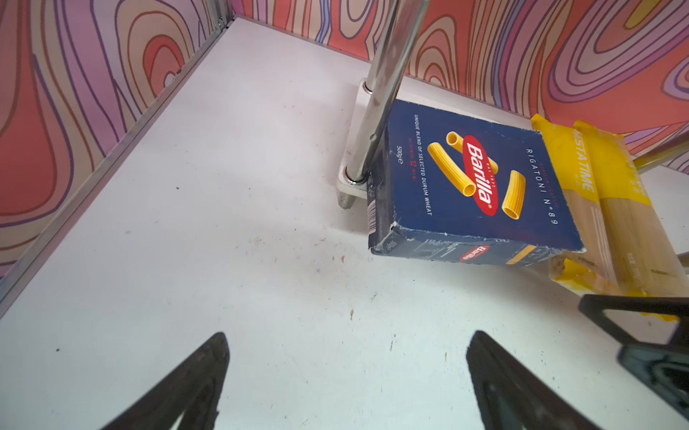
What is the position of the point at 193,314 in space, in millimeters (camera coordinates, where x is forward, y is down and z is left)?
(256, 103, 164)

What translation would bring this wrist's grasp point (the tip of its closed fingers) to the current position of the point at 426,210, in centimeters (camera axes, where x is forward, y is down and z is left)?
(11.1, -5.1, -6.8)

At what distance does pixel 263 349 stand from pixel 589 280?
0.364 metres

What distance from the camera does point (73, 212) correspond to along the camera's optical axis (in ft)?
0.962

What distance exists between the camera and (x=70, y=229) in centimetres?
26.9

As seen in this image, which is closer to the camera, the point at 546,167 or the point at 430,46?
the point at 546,167

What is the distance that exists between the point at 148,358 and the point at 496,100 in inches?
29.26

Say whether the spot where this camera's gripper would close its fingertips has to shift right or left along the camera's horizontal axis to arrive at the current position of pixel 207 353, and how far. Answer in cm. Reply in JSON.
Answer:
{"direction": "left", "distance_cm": 4.7}

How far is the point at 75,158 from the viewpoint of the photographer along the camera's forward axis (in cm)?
31.7

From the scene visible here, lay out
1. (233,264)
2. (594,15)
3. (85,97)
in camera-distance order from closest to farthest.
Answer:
(233,264)
(85,97)
(594,15)

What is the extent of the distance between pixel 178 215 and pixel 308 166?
178mm

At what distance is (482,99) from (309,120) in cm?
42.9

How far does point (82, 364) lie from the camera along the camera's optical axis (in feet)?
0.731

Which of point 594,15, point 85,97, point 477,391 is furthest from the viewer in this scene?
point 594,15

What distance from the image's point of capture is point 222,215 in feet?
1.011

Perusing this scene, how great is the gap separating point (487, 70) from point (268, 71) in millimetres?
456

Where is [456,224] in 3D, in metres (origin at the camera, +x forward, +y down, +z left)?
(0.207, 0.011, -0.093)

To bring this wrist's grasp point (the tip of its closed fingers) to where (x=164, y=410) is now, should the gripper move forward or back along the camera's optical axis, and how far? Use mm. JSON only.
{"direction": "back", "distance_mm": 30}

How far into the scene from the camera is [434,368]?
0.279 m

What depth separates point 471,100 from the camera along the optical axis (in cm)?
53.9

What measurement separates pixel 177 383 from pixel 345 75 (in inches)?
20.13

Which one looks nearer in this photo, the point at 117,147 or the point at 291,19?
the point at 117,147

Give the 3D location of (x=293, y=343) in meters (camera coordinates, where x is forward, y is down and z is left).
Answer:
(0.263, 0.136, 0.059)

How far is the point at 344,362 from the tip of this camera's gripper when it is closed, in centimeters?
20.0

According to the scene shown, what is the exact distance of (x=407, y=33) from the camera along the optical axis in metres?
0.156

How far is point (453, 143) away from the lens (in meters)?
0.248

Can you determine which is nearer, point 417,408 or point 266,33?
point 417,408
